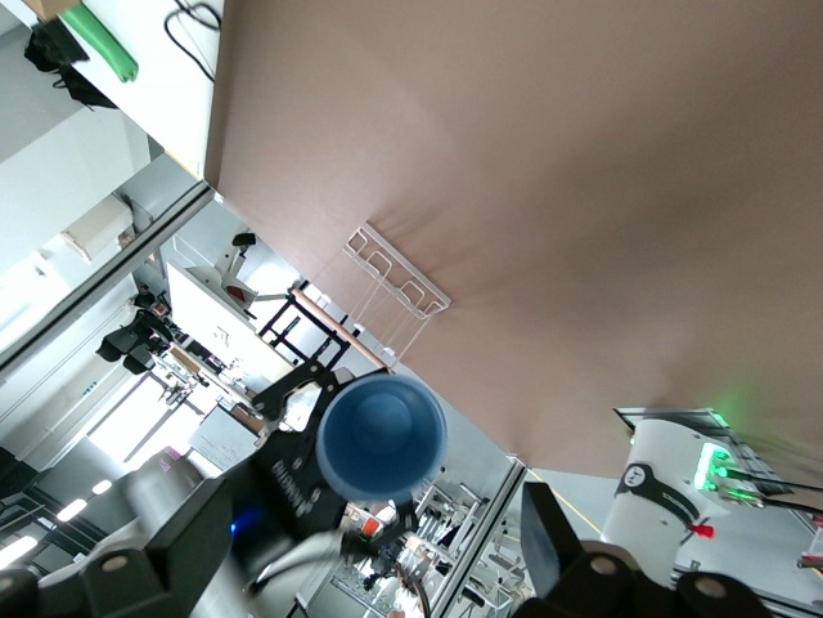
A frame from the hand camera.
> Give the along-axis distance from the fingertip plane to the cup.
0.125 m.
